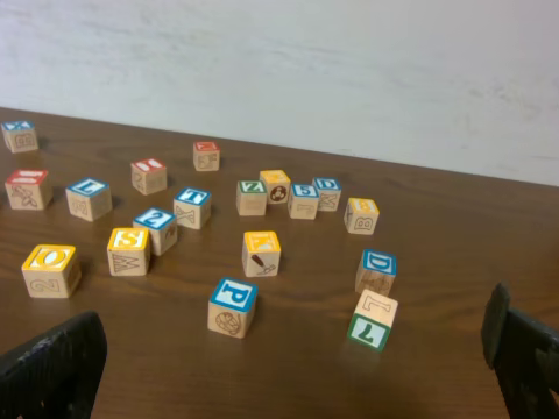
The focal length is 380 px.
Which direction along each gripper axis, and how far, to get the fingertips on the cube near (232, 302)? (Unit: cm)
Left 4.5 cm, then down 10.8 cm, then forward 15.3 cm.
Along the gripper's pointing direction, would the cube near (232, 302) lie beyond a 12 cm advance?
Yes.
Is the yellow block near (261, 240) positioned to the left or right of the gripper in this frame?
Left.
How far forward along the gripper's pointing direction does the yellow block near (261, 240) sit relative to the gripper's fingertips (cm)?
23.0 cm.
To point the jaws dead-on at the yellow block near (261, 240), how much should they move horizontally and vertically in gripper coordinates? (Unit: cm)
Left 3.0 cm, then down 9.9 cm.
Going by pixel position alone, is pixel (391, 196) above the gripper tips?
Yes.
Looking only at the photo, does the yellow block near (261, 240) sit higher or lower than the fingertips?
Higher.
